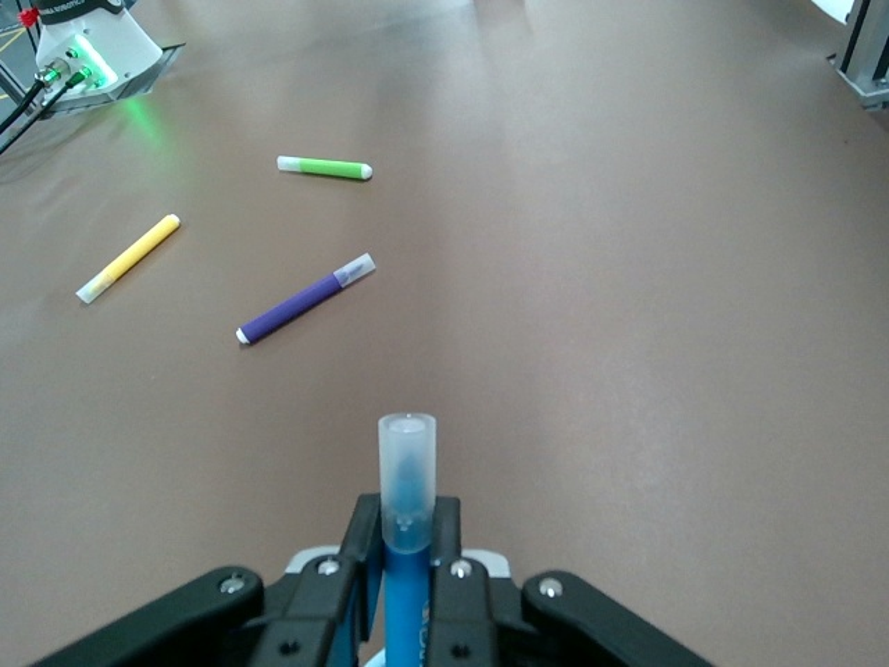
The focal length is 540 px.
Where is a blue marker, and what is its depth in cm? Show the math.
Location: (356, 270)
Opposite edges: (239, 339), (371, 261)
Size in pixels = √((371 - 239)² + (339 - 261)²) = 153 px
Real size ≈ 13.0 cm
Depth = focal length × real size / size in pixels = 540 × 13.0 / 153 = 45.9 cm
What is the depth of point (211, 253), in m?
0.559
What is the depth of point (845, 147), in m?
0.434
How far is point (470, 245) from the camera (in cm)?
46.9
